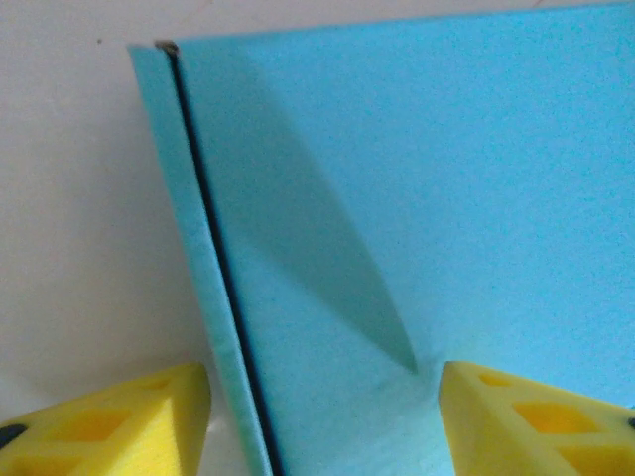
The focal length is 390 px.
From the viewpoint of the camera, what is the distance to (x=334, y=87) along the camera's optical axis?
0.095m

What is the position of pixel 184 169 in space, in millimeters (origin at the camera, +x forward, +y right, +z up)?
(84, -29, 15)

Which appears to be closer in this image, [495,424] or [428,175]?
[495,424]

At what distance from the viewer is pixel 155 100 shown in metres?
0.082

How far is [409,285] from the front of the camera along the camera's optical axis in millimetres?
104

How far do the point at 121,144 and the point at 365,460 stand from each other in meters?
0.100

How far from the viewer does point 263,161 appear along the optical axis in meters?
0.090

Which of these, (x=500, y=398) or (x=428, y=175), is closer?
(x=500, y=398)

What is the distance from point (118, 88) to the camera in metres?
0.083

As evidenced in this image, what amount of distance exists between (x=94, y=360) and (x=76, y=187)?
0.129 ft

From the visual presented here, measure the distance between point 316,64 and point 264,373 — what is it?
0.075m

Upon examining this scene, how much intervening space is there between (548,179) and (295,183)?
0.266ft

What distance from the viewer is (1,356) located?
0.081 meters

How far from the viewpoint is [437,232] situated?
10.6cm

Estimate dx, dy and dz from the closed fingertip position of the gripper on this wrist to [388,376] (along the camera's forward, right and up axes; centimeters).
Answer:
(1.1, 1.7, -0.2)

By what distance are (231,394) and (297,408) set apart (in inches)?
0.68

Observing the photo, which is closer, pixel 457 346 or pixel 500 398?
pixel 500 398

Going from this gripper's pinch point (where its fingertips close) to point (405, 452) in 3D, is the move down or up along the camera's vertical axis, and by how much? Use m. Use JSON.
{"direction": "down", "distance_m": 0.025}

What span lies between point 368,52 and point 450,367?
0.079m

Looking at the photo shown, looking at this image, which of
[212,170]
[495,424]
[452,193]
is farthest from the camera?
[452,193]

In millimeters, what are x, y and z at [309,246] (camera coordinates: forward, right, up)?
(95, -2, -2)

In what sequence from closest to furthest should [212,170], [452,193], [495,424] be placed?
[495,424], [212,170], [452,193]

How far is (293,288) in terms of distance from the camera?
0.308 ft

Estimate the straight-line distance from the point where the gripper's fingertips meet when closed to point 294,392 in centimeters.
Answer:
0.9

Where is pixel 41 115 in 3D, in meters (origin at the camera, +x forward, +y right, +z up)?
(0.078, -0.056, 0.025)

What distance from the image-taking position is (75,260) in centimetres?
8.4

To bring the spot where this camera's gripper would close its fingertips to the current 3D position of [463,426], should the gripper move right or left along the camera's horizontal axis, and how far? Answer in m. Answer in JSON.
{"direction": "right", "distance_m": 0.029}
